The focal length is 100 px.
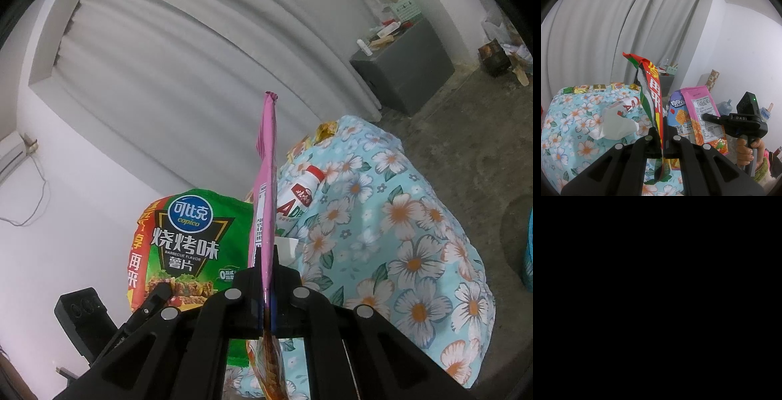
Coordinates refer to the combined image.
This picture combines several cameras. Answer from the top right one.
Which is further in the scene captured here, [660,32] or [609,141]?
[660,32]

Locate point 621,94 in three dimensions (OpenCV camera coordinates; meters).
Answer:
(-0.203, -0.016, 0.453)

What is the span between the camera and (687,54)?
145.7 cm

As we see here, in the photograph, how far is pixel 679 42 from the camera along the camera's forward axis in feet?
4.98

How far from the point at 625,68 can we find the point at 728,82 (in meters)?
1.74

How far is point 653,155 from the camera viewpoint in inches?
2.71

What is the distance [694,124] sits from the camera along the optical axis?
19.9 centimetres

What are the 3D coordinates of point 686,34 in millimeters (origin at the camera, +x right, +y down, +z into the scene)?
(456, -1146, 1387)

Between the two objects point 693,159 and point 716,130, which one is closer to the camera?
point 693,159

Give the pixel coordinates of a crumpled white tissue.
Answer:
[614,127]

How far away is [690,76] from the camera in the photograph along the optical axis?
1.65 meters

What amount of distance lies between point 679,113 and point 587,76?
3.787 ft

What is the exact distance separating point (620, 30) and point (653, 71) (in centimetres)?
110.9

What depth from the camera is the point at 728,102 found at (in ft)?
4.67

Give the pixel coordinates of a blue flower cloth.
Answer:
[569, 115]

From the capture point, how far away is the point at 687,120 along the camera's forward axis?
0.21m

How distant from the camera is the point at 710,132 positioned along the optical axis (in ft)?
0.58

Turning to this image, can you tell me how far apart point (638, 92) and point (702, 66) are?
5.203ft

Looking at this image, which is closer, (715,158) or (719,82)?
(715,158)
